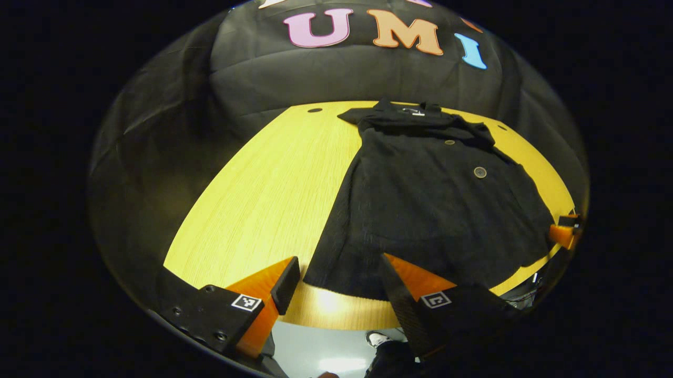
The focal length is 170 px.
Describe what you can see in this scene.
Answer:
A dark garment is spread out on a light wooden table, seen through a round wide-angle view. Orange and black gripper fingers reach in from the bottom, and large colourful letters hang on a dark backdrop behind the table.
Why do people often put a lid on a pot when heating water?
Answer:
A lid keeps heat in, so the water boils sooner.
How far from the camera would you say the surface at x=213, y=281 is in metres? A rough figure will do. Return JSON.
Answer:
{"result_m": 0.12}
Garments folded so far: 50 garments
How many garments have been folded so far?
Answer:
50 garments
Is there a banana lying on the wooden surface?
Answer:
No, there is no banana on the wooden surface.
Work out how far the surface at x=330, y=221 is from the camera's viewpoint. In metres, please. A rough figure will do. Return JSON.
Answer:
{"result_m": 0.17}
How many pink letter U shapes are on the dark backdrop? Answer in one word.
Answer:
One
